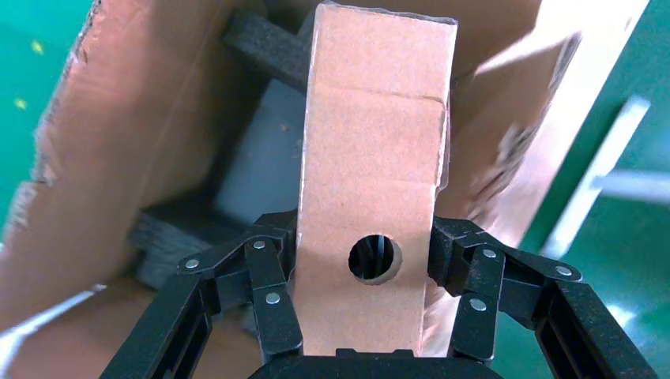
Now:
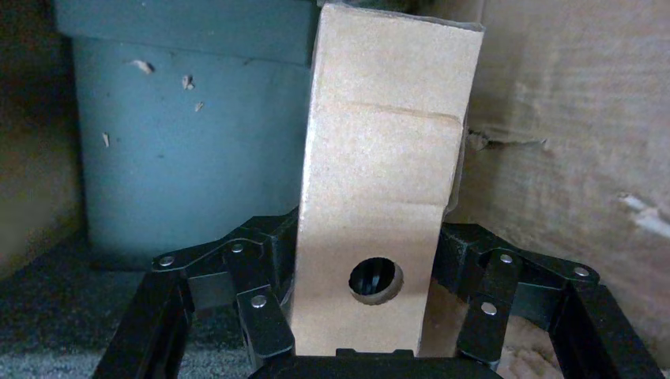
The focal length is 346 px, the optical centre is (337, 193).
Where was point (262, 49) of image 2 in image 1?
hidden
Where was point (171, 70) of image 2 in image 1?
[294, 134]
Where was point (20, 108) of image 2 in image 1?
[221, 126]
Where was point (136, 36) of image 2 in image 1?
[287, 115]
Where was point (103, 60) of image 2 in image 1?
[267, 119]
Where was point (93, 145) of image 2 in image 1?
[242, 153]
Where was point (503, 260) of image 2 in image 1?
on the gripper
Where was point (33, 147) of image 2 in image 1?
[215, 144]
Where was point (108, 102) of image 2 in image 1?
[259, 137]
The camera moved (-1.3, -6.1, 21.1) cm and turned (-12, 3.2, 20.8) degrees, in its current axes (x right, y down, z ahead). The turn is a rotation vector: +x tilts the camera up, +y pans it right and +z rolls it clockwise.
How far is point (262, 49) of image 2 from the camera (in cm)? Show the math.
Same point in image 1: hidden, so can't triangulate
Estimated depth ~ 23.0 cm
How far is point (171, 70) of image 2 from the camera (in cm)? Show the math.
Same point in image 1: (294, 134)
Lens distortion: small
Without the rotation = (294, 134) rotated by (12, -3.2, -20.8) degrees = (239, 81)
Disparity in x = 239 - 171 = 68 px
Pixels from centre = 239 - 337 = -98 px
Depth = (focal length * move right - pixels from centre * move ahead) / disparity = (346 * (-1.3) - (-98) * 21.1) / 68 = (-449.8 - (-2067.8)) / 68 = 1618 / 68 = 23.8 cm
